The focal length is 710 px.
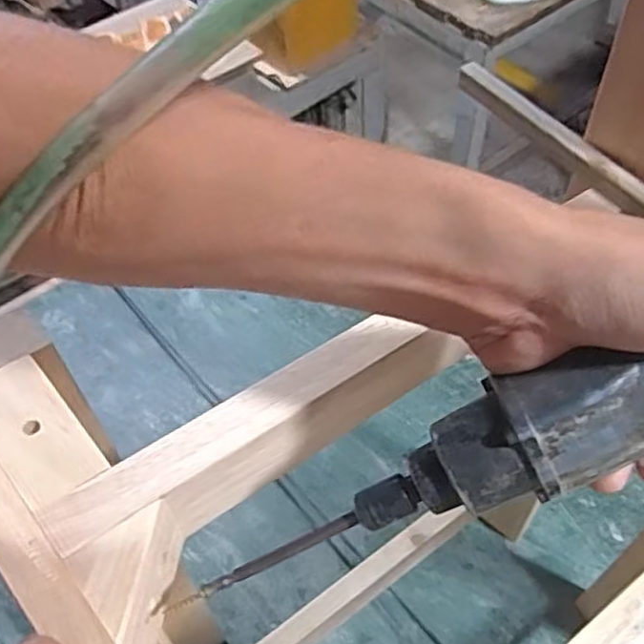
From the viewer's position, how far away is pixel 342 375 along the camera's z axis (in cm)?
37.2

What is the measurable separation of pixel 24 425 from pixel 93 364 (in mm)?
778

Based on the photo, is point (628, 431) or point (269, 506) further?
point (269, 506)

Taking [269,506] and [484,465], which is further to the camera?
[269,506]

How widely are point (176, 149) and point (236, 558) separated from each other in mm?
738

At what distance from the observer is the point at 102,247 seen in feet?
0.856

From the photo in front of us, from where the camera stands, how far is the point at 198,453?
34.1 centimetres

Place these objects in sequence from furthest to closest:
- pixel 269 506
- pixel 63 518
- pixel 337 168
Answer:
pixel 269 506 > pixel 63 518 > pixel 337 168

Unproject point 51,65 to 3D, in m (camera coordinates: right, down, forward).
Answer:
(-0.080, -0.074, 0.246)

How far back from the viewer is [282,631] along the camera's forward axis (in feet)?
2.075

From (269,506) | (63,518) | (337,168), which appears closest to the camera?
(337,168)

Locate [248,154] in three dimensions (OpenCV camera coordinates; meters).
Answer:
(-0.023, -0.052, 0.253)

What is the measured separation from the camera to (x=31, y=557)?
309mm

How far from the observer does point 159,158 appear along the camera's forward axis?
0.245m

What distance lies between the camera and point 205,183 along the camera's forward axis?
0.248 metres

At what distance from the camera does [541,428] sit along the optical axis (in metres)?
0.253

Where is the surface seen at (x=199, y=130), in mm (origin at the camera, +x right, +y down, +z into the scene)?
(-38, -59, 253)

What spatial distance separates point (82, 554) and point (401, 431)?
713 millimetres

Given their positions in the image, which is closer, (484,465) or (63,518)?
(484,465)

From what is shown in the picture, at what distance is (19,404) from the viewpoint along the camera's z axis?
0.360 metres

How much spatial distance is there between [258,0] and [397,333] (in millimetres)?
207

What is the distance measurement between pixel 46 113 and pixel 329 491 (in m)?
0.752

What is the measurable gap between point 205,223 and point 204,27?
0.060 metres
